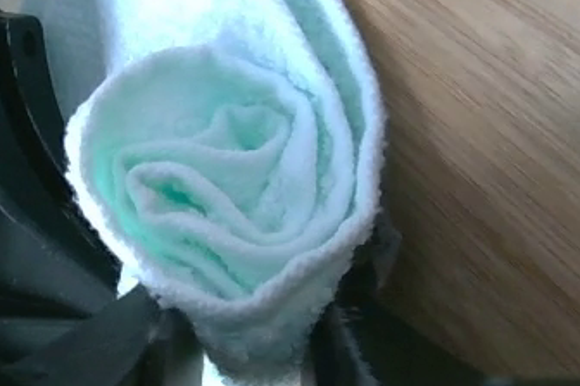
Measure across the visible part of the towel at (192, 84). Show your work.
Actual size ≈ 5.7 cm
Endpoints: (66, 148), (343, 9)
Apparent size = √((343 − 66)² + (148 − 9)²) = 310 px
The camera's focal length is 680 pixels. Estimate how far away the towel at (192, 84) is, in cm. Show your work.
Depth = focal length × actual size ÷ apparent size = 680 × 5.7 ÷ 310 = 12.5 cm
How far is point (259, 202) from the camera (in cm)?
12.6
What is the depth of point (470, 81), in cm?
10.2
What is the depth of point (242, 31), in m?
0.14
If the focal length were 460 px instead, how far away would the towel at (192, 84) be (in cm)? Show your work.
Depth = focal length × actual size ÷ apparent size = 460 × 5.7 ÷ 310 = 8.5 cm
